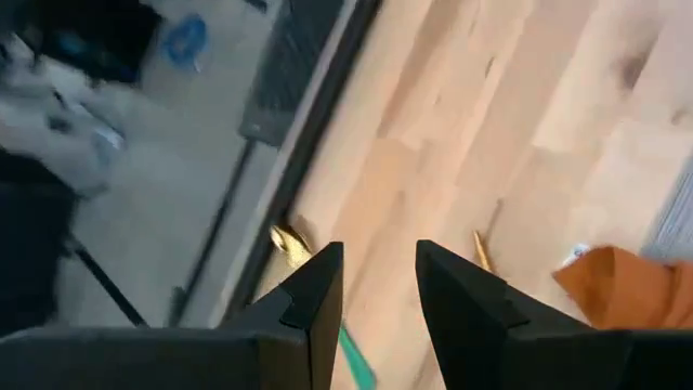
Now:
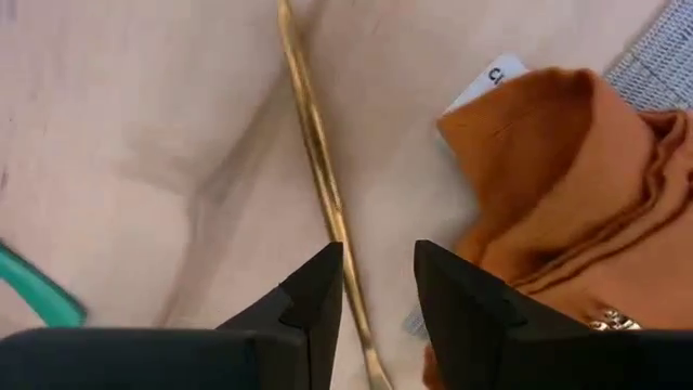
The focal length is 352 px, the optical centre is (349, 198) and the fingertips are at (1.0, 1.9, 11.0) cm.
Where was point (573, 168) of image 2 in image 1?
[614, 290]
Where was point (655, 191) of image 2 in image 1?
[673, 302]
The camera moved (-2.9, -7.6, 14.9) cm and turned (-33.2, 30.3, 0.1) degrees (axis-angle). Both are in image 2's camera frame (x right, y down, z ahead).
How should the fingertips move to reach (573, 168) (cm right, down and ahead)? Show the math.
Match in image 1: (614, 290)
Lens distortion: small
Corrected for the turn = (614, 290) rotated by (33.2, -30.3, -0.1) degrees = (390, 77)
Shift in x = 390 - 573 = -183 px
Pixels from centre = 390 - 349 = 41 px
Depth = (focal length * move right - pixels from centre * move ahead) / shift = (352 * (-2.9) - 41 * 14.9) / (-183) = (-1020.8 - 610.9) / (-183) = -1631.7 / (-183) = 8.9 cm
Right of the camera = (x - centre x) * depth / focal length = (573 - 349) * 8.9 / 352 = 5.7 cm
Down from the camera = (y - centre y) * depth / focal length = (168 - 198) * 8.9 / 352 = -0.8 cm
From the fingertips = (right, down, depth) - fingertips = (5.7, -0.8, 8.9) - (1.0, 1.9, 11.0) = (4.7, -2.7, -2.1) cm
Between the fingers? no
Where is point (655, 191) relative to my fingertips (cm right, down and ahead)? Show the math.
Match in image 1: (673, 302)
Lens distortion: small
Corrected for the turn = (673, 302) rotated by (33.2, -30.3, -0.1) degrees = (425, 87)
Shift in x = 425 - 655 = -230 px
Pixels from centre = 425 - 349 = 76 px
Depth = (focal length * move right - pixels from centre * move ahead) / shift = (352 * (-2.9) - 76 * 14.9) / (-230) = (-1020.8 - 1132.4) / (-230) = -2153.2 / (-230) = 9.4 cm
Right of the camera ~ 8.3 cm
Down from the camera ~ -0.2 cm
From the fingertips = (right, down, depth) - fingertips = (8.3, -0.2, 9.4) - (1.0, 1.9, 11.0) = (7.3, -2.1, -1.6) cm
Between the fingers? no
